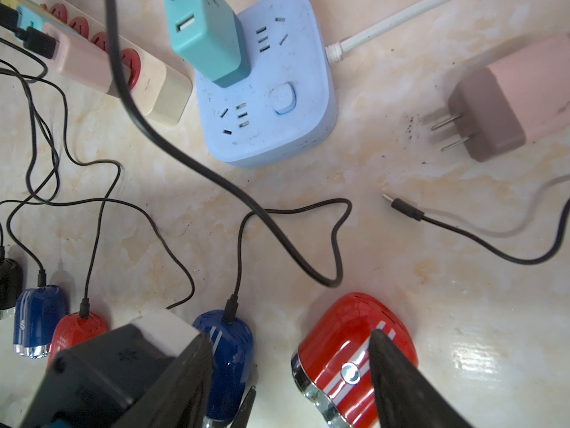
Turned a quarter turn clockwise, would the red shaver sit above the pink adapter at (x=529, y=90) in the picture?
Yes.
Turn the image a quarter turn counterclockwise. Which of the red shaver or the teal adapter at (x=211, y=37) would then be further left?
The teal adapter.
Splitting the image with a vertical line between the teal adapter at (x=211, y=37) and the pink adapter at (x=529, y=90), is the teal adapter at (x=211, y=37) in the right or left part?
Left.
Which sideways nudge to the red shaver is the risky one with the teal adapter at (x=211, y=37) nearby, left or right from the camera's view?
Left.
